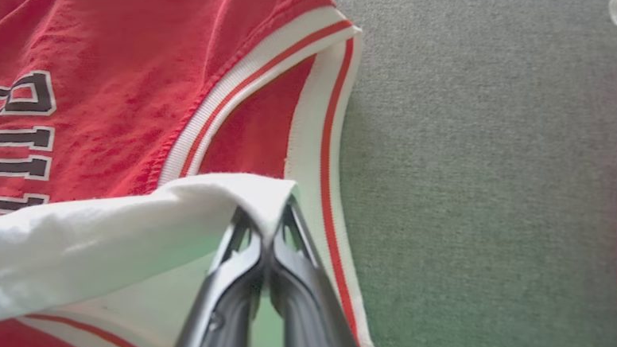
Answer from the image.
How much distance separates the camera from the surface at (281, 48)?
16.8 cm
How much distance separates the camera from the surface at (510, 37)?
18.1 cm
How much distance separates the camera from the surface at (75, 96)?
18.5 cm
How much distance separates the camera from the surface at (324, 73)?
17.9 cm
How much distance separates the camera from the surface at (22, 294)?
11.3 cm
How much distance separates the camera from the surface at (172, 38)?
19.2 cm
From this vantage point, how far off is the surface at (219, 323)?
6.6 cm
